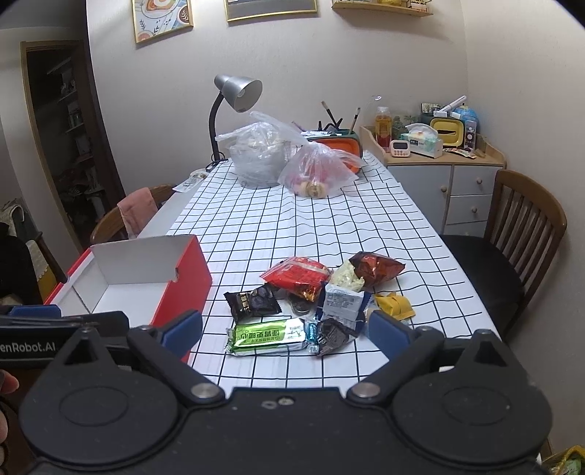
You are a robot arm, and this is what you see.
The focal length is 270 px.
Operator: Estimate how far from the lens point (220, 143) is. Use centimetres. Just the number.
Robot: 111.9
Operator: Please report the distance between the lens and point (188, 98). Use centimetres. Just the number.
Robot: 104.0
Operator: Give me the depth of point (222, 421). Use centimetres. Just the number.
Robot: 4.6
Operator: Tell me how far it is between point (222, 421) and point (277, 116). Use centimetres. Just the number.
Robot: 122.0
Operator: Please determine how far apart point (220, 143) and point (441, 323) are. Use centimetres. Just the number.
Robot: 109.5
